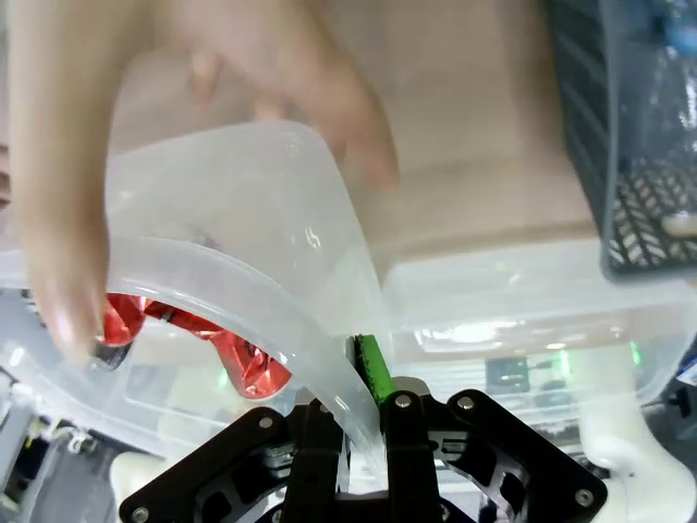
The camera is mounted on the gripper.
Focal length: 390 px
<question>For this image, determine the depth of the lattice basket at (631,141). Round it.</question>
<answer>25 centimeters</answer>
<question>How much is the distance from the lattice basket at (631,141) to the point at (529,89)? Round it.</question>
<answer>10 centimeters</answer>
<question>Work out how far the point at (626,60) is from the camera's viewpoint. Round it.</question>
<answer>21 centimeters</answer>
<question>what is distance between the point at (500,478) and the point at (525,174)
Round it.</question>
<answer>27 centimeters</answer>
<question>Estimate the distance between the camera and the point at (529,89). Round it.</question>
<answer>25 centimeters</answer>
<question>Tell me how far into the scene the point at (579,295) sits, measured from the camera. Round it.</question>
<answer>39 centimeters</answer>
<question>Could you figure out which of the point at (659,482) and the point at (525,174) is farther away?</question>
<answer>The point at (659,482)</answer>
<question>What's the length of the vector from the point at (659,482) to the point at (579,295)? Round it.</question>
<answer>32 centimeters</answer>
